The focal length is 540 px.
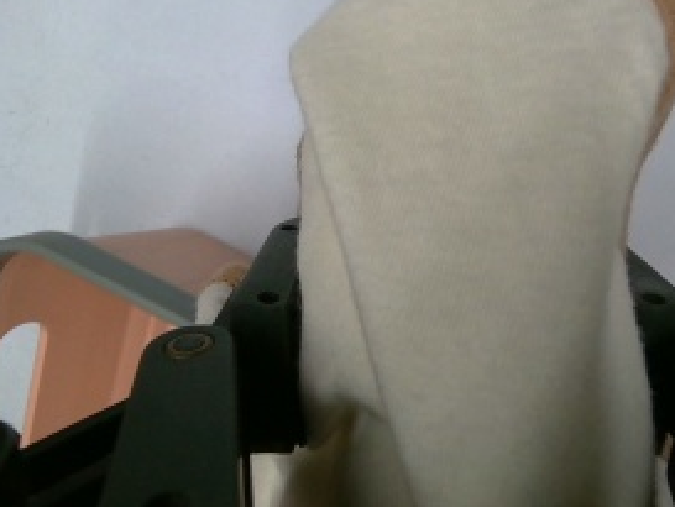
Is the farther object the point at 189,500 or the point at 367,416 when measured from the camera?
the point at 367,416

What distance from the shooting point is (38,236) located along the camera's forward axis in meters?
0.20

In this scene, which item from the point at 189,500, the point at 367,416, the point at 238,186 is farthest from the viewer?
the point at 238,186

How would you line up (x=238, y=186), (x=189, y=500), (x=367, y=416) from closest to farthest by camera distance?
(x=189, y=500) < (x=367, y=416) < (x=238, y=186)

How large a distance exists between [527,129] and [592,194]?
1.2 centimetres

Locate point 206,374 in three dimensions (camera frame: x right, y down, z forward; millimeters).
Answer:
(-16, 16, 71)

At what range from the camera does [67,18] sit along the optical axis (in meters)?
0.28

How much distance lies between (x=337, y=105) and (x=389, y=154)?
0.036ft

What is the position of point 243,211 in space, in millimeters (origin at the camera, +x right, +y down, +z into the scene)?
(-44, -20, 267)

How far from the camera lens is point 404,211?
0.230 feet

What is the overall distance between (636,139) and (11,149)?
1.085 feet

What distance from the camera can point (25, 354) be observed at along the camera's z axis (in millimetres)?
345

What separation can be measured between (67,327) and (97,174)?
0.08m

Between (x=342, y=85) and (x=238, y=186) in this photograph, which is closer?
(x=342, y=85)

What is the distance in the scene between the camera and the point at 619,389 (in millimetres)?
65

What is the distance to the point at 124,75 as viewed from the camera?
0.909 feet

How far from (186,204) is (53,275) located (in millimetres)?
67

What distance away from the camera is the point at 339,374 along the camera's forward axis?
0.255 ft

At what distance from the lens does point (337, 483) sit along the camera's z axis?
0.248 ft

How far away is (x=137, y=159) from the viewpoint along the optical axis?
0.28 meters

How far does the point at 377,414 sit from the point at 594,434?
28mm

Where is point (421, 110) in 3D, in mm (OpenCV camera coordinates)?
(12, -20, 72)
